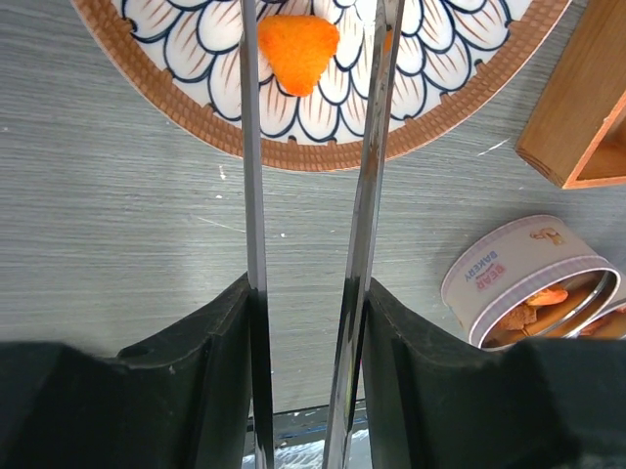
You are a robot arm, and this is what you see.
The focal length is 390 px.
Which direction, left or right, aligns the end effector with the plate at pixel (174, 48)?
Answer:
left
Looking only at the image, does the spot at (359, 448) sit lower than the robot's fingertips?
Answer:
yes
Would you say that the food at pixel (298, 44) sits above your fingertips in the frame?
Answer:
yes
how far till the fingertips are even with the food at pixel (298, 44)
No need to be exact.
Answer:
8 cm
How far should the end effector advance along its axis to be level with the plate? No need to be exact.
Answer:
7 cm
